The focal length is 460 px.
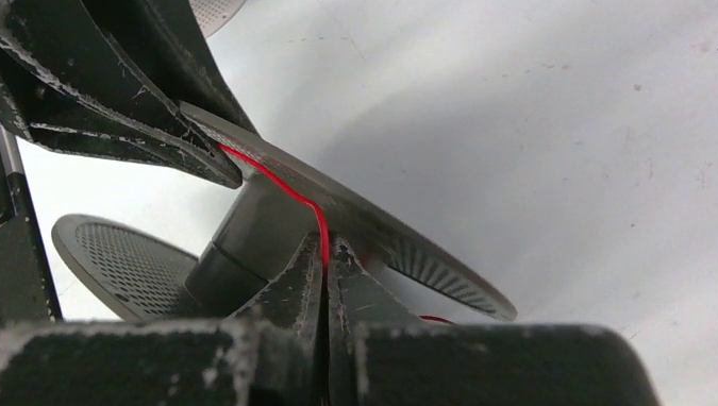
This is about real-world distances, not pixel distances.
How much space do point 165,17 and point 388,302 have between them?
0.111 metres

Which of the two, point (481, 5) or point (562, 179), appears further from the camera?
point (481, 5)

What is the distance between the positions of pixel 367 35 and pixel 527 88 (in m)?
0.130

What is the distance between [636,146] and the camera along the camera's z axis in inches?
12.29

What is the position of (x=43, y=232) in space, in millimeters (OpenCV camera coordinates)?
(-271, 25, 372)

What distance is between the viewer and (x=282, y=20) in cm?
38.4

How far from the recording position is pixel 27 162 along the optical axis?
0.394 metres

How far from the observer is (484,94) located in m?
0.338

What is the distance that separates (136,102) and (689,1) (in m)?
0.376

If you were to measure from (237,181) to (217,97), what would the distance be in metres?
0.038

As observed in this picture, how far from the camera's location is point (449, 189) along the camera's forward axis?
0.325 meters

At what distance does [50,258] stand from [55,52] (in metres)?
0.332

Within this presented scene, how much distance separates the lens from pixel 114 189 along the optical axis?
370 millimetres

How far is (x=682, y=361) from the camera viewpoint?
27.8 centimetres

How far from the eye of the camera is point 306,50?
1.224 ft

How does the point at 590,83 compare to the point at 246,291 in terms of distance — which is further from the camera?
the point at 590,83

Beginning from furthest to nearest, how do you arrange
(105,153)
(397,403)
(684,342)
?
(684,342) → (105,153) → (397,403)

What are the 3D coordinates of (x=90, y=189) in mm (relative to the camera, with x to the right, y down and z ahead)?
(-229, -11, 374)

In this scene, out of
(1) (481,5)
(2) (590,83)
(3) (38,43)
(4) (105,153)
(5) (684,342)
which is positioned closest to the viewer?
(3) (38,43)

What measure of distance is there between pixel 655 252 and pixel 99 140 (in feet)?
1.031

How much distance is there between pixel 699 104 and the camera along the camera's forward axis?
31.3 cm

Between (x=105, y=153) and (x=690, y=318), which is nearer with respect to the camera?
(x=105, y=153)

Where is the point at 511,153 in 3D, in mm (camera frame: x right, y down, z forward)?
(105, -35, 325)
